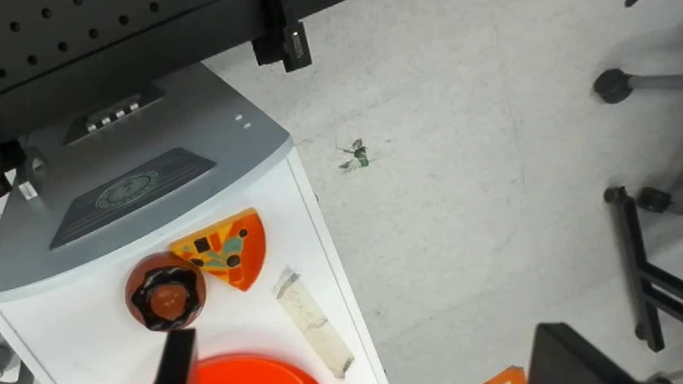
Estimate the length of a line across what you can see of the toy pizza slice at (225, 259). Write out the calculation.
Real size ~ 5.3 cm
Endpoints: (211, 225), (238, 288)
Size in pixels = sqrt((238 - 211)**2 + (288 - 225)**2) = 69 px
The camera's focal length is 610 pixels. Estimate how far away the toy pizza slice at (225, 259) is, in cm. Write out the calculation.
Depth = focal length * real size / size in pixels = 610 * 5.3 / 69 = 46.9 cm
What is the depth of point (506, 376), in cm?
173.5
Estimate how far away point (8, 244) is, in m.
0.494
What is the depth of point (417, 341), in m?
1.621
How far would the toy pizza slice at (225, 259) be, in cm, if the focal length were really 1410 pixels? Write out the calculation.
Depth = focal length * real size / size in pixels = 1410 * 5.3 / 69 = 108.3 cm
